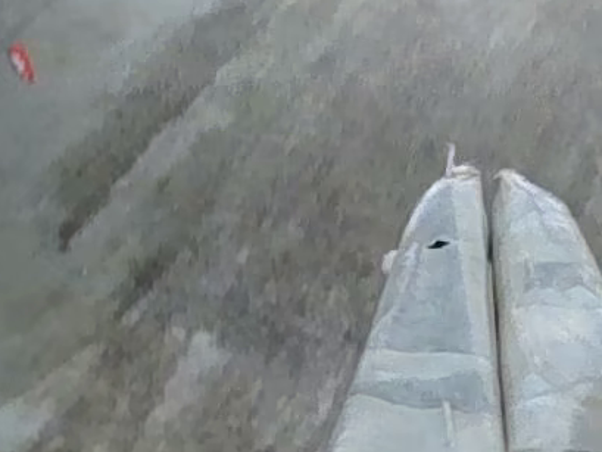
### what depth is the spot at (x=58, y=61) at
110.8 cm, roughly.

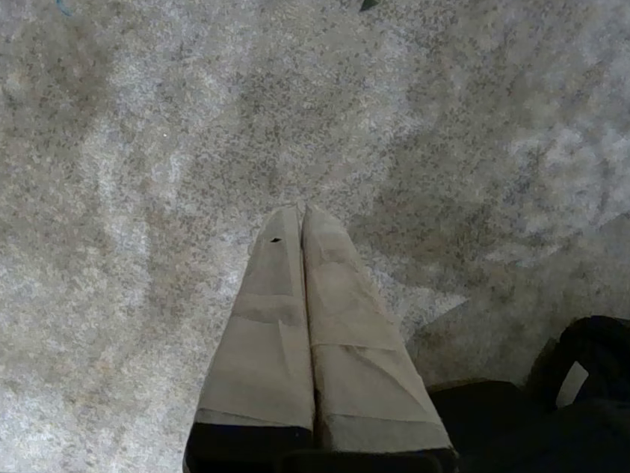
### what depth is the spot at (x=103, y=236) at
44.3 cm, roughly.

